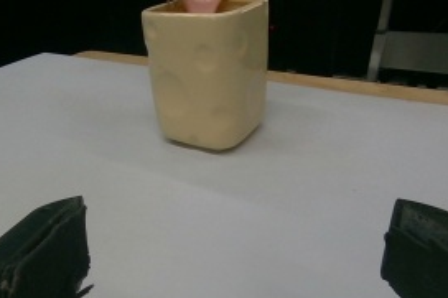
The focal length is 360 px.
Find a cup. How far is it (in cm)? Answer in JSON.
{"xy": [208, 73], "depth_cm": 26.5}
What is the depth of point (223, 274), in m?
0.203
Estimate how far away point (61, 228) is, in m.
0.078
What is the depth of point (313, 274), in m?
0.198
